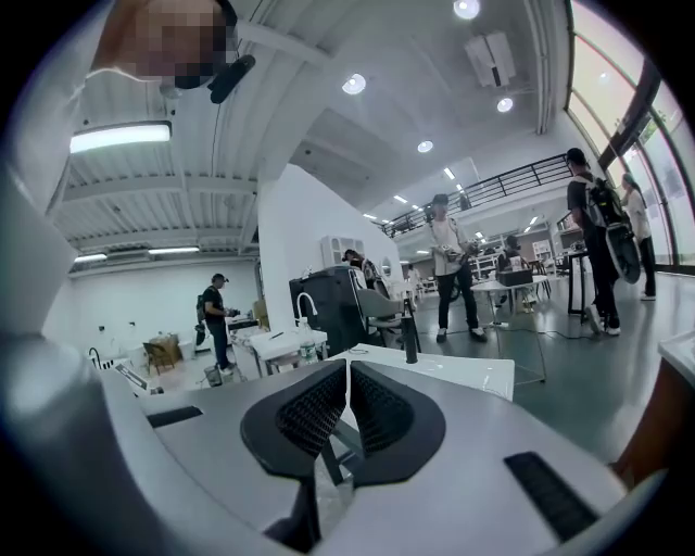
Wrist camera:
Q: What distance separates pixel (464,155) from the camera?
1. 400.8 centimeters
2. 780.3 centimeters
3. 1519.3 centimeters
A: 1
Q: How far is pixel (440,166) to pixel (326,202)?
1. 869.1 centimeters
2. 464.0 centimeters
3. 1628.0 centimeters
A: 2
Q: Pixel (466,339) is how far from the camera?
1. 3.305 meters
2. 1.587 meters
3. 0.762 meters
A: 2
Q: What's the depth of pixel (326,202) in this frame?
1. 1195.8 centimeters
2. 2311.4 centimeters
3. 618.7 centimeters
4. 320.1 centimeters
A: 4
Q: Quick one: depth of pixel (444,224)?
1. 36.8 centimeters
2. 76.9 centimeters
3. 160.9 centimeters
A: 3
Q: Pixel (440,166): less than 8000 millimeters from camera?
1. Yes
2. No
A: 1
